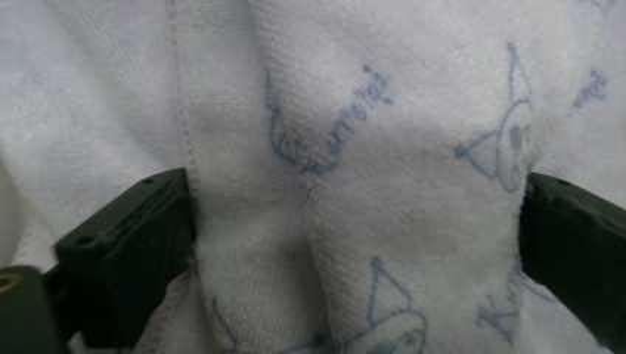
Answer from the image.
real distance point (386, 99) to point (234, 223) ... 4.8cm
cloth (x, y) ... (355, 192)
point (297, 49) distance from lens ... 7.0cm
